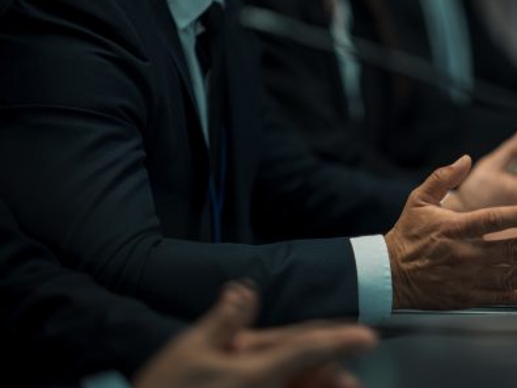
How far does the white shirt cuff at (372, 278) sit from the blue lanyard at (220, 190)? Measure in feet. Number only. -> 1.1
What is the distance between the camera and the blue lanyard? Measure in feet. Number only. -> 7.3
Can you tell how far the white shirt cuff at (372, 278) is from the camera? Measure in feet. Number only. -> 6.4
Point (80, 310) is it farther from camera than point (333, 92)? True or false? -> false
